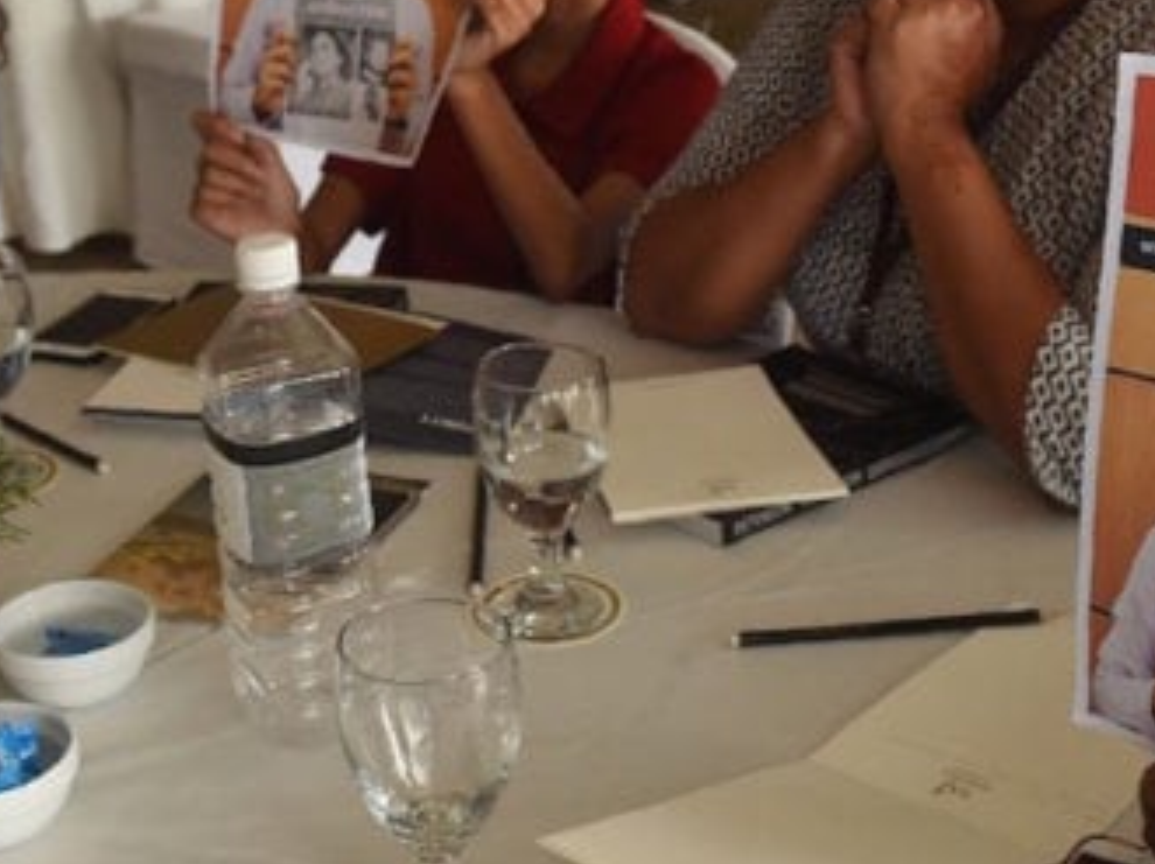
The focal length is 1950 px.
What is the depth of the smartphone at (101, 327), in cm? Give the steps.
Edges: (37, 355), (170, 299)
Actual span across the line of sight ~ 14.4 cm
Span in the image = sqrt((170 - 37)**2 + (355 - 299)**2) = 144 px
Distance = focal length * actual span / span in the image = 1950 * 14.4 / 144 = 195.0 cm
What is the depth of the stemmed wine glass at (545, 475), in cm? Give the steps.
Edges: (536, 340), (553, 643)
Actual span across the line of sight ~ 22.4 cm
Span in the image = sqrt((553 - 536)**2 + (643 - 340)**2) = 303 px
Distance = focal length * actual span / span in the image = 1950 * 22.4 / 303 = 144.2 cm
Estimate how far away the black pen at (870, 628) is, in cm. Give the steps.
Edges: (732, 641), (1044, 616)
Actual span across the line of sight ~ 21.9 cm
Span in the image = sqrt((1044 - 732)**2 + (641 - 616)**2) = 313 px
Distance = focal length * actual span / span in the image = 1950 * 21.9 / 313 = 136.4 cm
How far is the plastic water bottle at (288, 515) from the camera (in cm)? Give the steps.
Edges: (266, 233), (313, 734)
Actual span across the line of sight ~ 35.6 cm
Span in the image = sqrt((313 - 266)**2 + (734 - 233)**2) = 503 px
Distance = focal length * actual span / span in the image = 1950 * 35.6 / 503 = 138.0 cm
